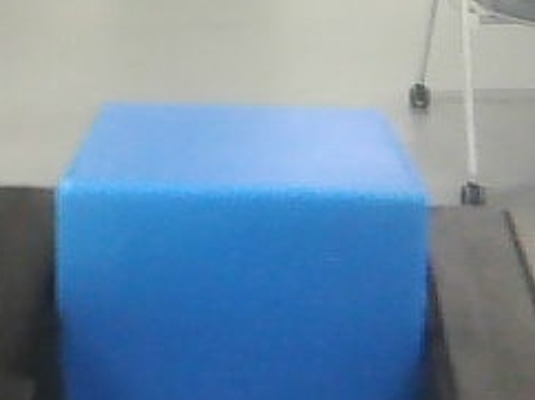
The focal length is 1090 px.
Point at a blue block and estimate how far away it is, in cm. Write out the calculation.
Position in the image: (242, 244)
Edge pixels: (62, 315), (422, 324)
Apparent size = sqrt((422 - 62)^2 + (324 - 315)^2) = 360 px
Physical size: about 3.0 cm
Distance = focal length * physical size / apparent size = 1090 * 3.0 / 360 = 9.1 cm
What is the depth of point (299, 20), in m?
3.133
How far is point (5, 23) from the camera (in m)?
3.132
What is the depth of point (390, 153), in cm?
9.8
